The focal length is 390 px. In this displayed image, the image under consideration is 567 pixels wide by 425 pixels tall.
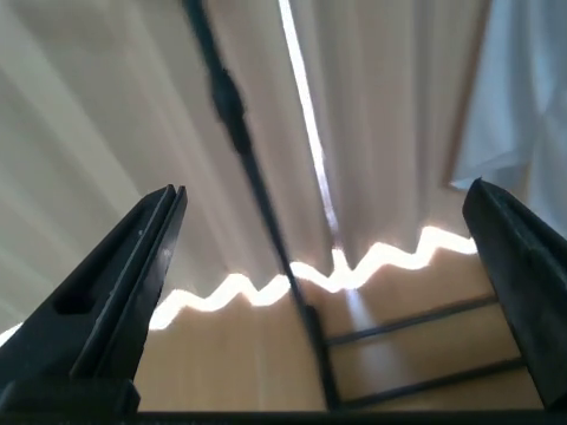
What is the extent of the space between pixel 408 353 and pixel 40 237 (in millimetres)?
925

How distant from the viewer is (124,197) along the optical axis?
816 mm

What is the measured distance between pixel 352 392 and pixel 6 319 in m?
0.943

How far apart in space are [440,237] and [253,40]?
0.782m

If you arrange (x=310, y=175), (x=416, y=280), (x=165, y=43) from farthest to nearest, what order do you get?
(x=416, y=280), (x=310, y=175), (x=165, y=43)

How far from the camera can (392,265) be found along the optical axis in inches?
45.05

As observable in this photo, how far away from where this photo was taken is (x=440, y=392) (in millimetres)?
903

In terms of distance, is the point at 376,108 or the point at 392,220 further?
the point at 392,220

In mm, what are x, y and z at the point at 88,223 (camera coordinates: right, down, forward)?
(-430, 24, 848)

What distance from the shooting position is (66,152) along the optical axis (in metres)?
0.727

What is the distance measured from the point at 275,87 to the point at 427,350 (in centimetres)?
75.3

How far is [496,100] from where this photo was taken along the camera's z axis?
0.685 metres

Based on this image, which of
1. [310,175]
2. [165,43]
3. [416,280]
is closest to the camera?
[165,43]

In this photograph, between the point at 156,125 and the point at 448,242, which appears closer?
the point at 156,125

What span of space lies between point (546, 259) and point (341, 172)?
2.293 ft

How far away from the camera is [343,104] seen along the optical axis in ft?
2.338

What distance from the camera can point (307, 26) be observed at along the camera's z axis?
0.608m

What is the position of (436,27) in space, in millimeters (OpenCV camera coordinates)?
(259, -314, 635)

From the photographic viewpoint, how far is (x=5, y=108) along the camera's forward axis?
25.76 inches

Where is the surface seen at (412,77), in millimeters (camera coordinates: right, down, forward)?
(237, -249, 691)

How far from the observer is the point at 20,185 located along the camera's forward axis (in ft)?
2.495

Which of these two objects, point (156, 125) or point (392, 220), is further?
point (392, 220)

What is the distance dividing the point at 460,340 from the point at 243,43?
0.873 m
